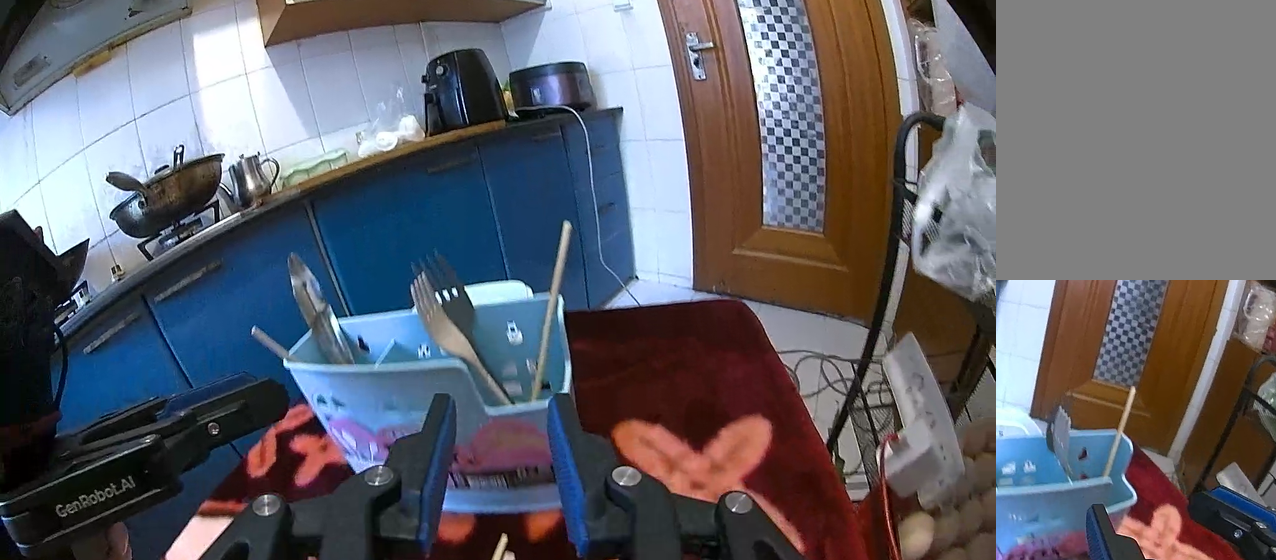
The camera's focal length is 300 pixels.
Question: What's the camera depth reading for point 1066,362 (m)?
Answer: 1.53 m

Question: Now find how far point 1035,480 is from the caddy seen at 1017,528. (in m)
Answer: 0.07 m

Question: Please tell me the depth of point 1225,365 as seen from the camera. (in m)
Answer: 1.41 m

